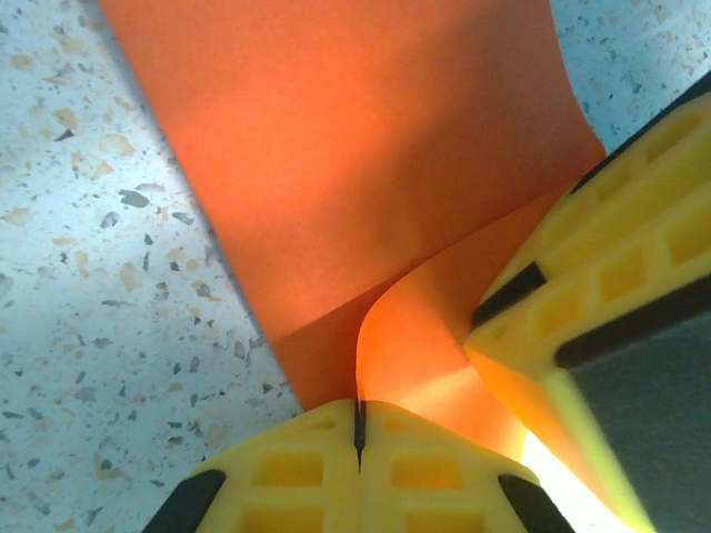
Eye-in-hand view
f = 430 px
Q1. The speckled counter seen at x=100, y=278 is how far from the spot at pixel x=360, y=210?
a: 5.2 cm b: 3.5 cm
A1. a: 5.2 cm

Q2. how far away is the spot at pixel x=70, y=301 from the spot at pixel x=517, y=401
a: 8.4 cm b: 17.7 cm
A2. a: 8.4 cm

Q3. In this photo, does the speckled counter seen at x=100, y=278 lie less than 20 cm from the point the shot was taken from?
a: No b: Yes
A3. b: Yes

Q4. At what distance from the camera does the spot at pixel x=70, y=301 appear?
a: 7.9 cm b: 4.1 cm
A4. a: 7.9 cm

Q5. What is the depth value of the spot at pixel x=182, y=317?
a: 8.5 cm b: 12.2 cm c: 5.9 cm d: 4.1 cm
A5. a: 8.5 cm

Q6. I'd like the distance from the camera to the spot at pixel x=517, y=401.
a: 14.6 cm b: 4.2 cm c: 27.4 cm d: 7.8 cm
A6. d: 7.8 cm

Q7. How far from the camera would you say the spot at pixel x=360, y=210 is?
a: 6.2 cm b: 9.2 cm
A7. b: 9.2 cm

Q8. distance from the spot at pixel x=182, y=317 to the spot at pixel x=378, y=57?
a: 3.5 cm b: 6.7 cm
A8. b: 6.7 cm

